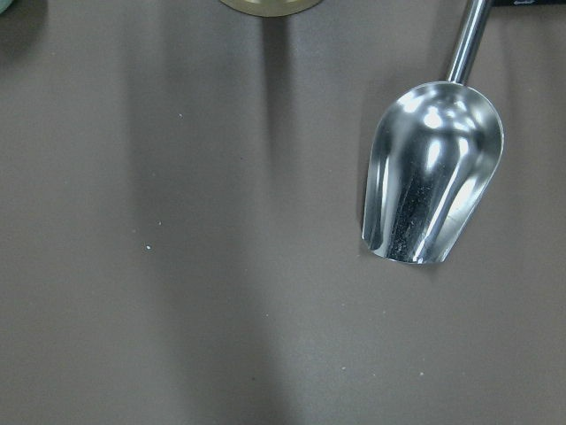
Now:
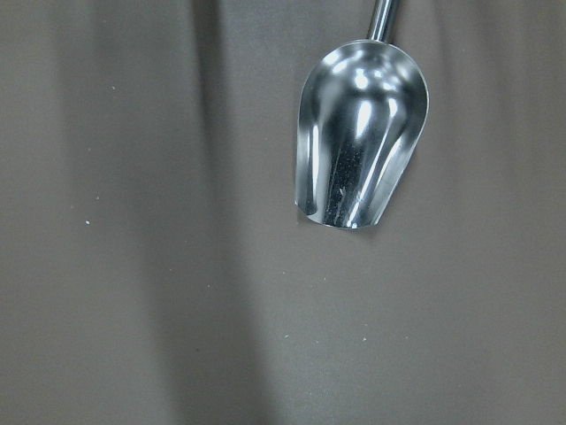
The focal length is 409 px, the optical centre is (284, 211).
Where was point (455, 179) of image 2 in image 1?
[517, 217]
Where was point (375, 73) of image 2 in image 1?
[448, 112]
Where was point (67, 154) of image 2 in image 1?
[131, 179]
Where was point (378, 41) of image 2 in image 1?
[454, 82]
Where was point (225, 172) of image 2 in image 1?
[288, 202]
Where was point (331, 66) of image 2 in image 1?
[404, 105]
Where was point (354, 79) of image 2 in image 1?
[426, 117]
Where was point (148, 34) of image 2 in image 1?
[216, 63]
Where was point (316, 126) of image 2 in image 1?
[387, 161]
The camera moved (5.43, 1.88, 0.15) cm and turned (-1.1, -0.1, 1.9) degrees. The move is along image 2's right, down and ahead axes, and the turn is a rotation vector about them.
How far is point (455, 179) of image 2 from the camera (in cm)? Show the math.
In image 1: (517, 217)
Lens distortion: small
With the camera's turn undone = (517, 217) rotated by (1.1, 0.1, -1.9) degrees = (518, 201)
Parallax in x = 518 - 455 = 63 px
Pixels from centre = 518 - 284 = 234 px
Depth = (focal length * move right - pixels from centre * move ahead) / parallax = (409 * 5.43 - 234 * 0.15) / 63 = (2220.87 - 35.1) / 63 = 2185.77 / 63 = 34.7 cm
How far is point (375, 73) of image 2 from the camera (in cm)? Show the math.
In image 1: (448, 112)
Lens distortion: small
With the camera's turn undone = (448, 112) rotated by (1.1, 0.1, -1.9) degrees = (446, 98)
Parallax in x = 446 - 375 = 71 px
Pixels from centre = 446 - 284 = 162 px
Depth = (focal length * move right - pixels from centre * move ahead) / parallax = (409 * 5.43 - 162 * 0.15) / 71 = (2220.87 - 24.3) / 71 = 2196.57 / 71 = 30.9 cm
